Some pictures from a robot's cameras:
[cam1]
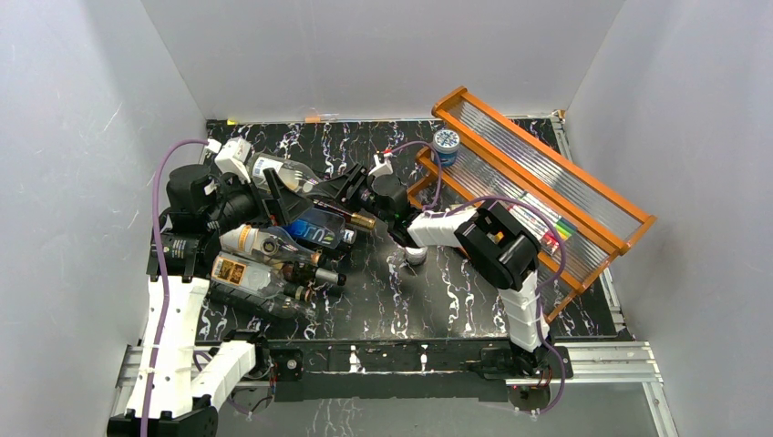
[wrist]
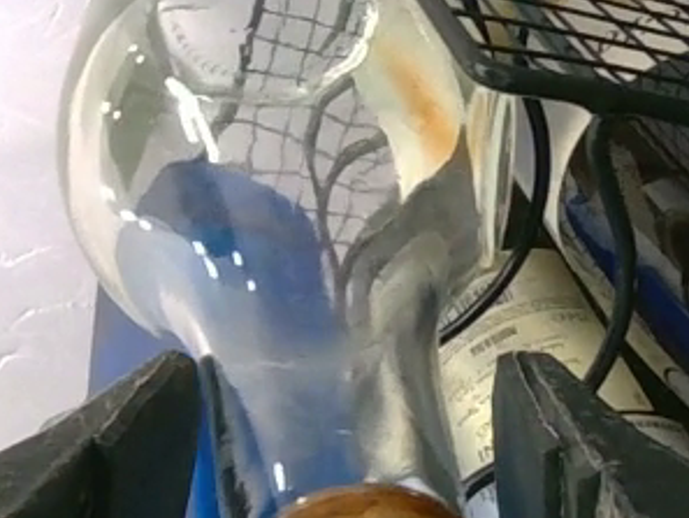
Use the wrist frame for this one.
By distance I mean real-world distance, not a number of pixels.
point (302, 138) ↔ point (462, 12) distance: 3.1 cm
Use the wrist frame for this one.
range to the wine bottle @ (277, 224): 15.1 cm
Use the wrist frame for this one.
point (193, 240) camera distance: 15.5 cm
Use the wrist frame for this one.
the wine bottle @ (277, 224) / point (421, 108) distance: 3.1 cm
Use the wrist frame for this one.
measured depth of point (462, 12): 15.1 cm
